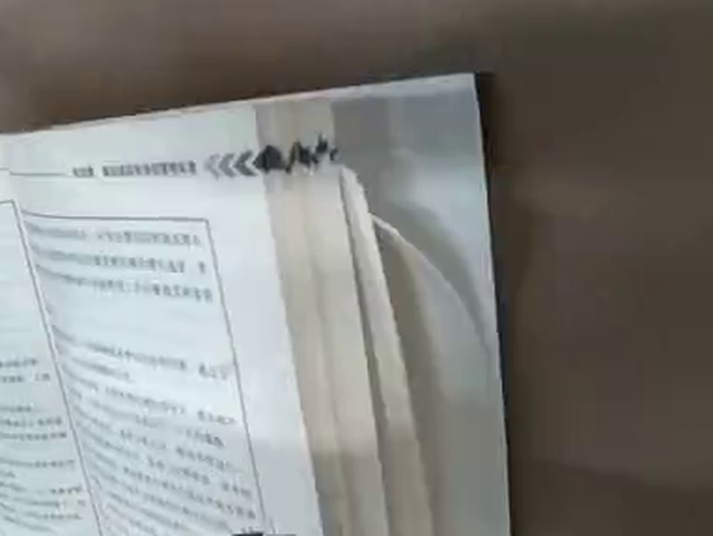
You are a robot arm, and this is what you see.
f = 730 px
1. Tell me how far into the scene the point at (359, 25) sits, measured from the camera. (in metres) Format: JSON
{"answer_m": 0.18}
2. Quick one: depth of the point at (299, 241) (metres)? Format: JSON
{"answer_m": 0.18}
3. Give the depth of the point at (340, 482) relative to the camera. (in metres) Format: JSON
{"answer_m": 0.19}
